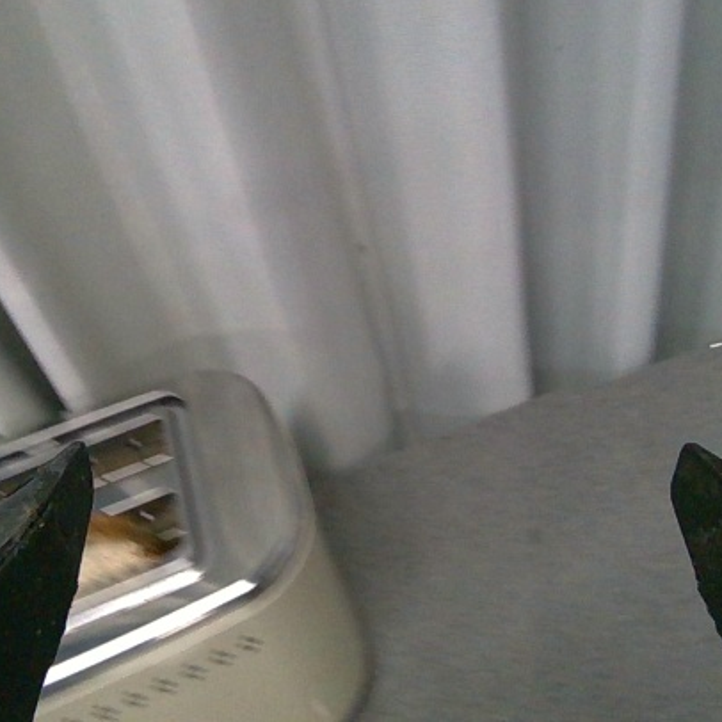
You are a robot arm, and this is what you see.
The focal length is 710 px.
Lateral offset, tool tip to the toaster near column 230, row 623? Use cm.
4.1 centimeters to the left

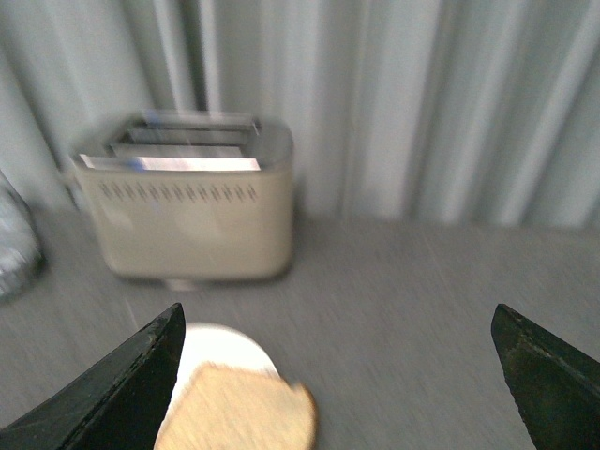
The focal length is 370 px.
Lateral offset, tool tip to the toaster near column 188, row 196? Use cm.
13.1 centimeters to the left

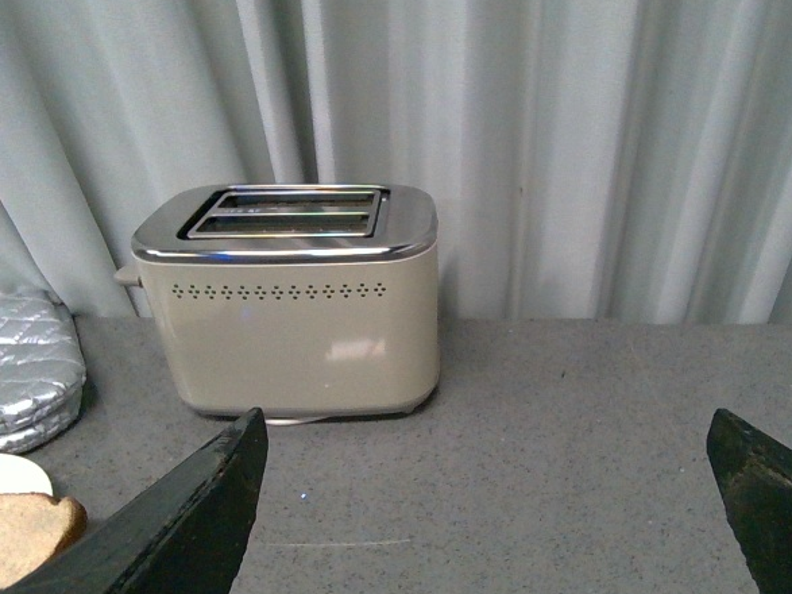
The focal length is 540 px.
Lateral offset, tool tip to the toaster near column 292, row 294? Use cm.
11.9 centimeters to the left

